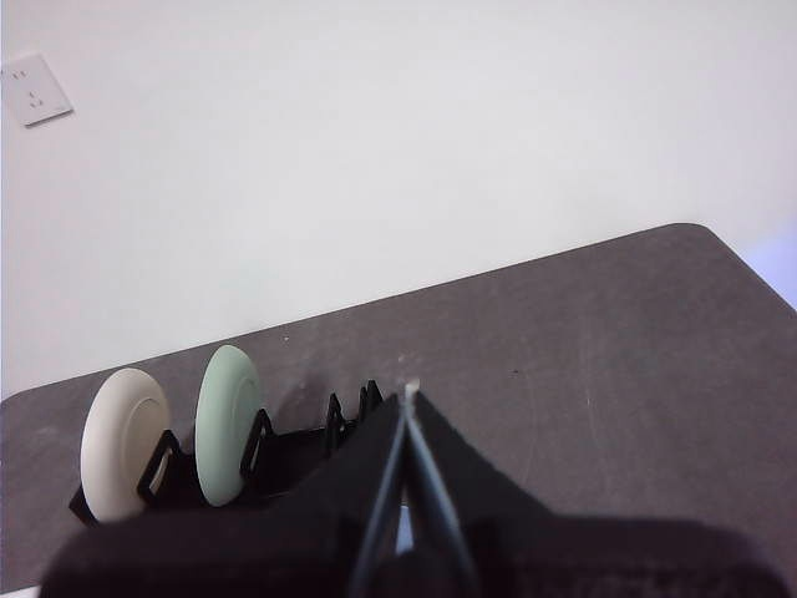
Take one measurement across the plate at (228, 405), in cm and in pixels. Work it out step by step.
True size ≈ 17.8 cm
Opposite edges: (209, 503), (240, 350)
Size in the image = √((240 - 209)² + (503 - 350)²) = 156 px
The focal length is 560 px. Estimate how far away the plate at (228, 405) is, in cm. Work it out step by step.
Depth = focal length · true size / size in the image = 560 · 17.8 / 156 = 63.9 cm
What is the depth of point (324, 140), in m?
0.869
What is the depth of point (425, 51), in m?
0.802
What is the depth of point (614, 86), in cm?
83.5
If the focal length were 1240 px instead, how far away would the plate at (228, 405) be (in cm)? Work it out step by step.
Depth = focal length · true size / size in the image = 1240 · 17.8 / 156 = 141.5 cm
